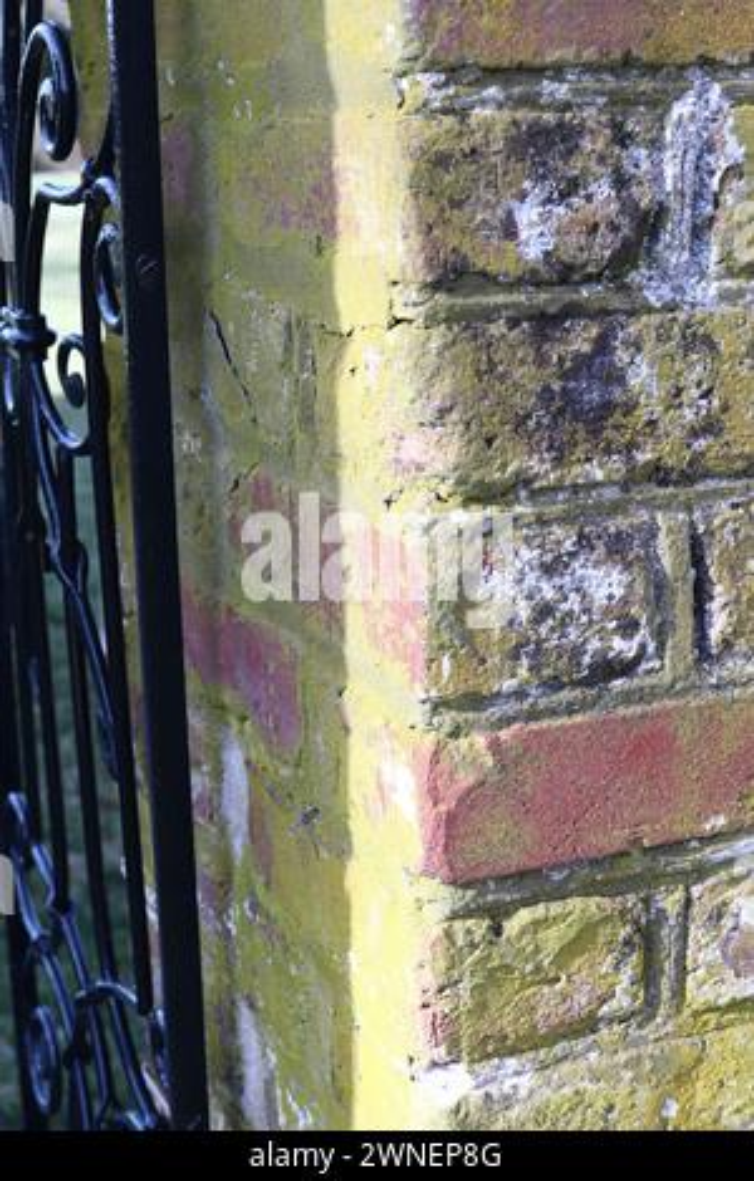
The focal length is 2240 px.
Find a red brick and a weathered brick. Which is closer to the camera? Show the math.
Red brick: pixel (247, 669), depth ≈ 104.9 cm
Weathered brick: pixel (531, 194), depth ≈ 83.7 cm
Comparison: 83.7 < 104.9
Closer to the camera: weathered brick
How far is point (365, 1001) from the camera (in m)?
0.956
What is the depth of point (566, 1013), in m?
0.920
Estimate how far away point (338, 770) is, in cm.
95.7
